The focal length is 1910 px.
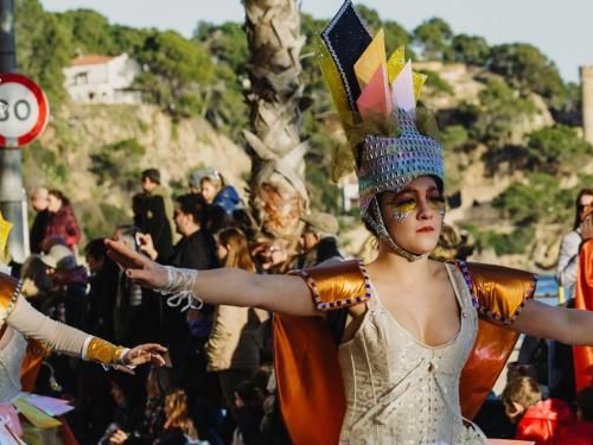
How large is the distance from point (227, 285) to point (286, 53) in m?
8.25

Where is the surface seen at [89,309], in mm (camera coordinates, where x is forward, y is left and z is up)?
(13522, 1450, -608)

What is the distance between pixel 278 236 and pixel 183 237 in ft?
2.19

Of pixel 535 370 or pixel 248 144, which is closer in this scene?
pixel 535 370

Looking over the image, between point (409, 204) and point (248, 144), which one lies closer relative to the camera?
point (409, 204)

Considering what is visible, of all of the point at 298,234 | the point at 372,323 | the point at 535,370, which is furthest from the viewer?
the point at 298,234

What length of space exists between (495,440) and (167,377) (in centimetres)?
611

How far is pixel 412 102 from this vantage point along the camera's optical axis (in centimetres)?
619

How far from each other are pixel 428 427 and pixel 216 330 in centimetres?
606

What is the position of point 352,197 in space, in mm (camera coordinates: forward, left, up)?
(7570, -223, 99)

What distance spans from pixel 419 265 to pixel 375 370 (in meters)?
0.38

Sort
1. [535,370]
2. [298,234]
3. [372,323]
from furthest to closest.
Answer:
[298,234] → [535,370] → [372,323]

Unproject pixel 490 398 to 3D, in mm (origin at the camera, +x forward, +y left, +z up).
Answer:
(11111, -1130, -1024)

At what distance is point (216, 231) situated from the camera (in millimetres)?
13528

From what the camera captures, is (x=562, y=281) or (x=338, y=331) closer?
(x=338, y=331)

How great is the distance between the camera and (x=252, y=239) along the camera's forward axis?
13115mm

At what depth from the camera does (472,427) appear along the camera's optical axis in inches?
251

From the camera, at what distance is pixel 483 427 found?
10.8 metres

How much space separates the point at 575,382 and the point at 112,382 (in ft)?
12.0

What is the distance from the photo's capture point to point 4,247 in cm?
1374

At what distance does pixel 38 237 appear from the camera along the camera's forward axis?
16.3 m

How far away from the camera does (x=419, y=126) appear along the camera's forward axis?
6187mm

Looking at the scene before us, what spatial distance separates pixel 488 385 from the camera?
6427 mm
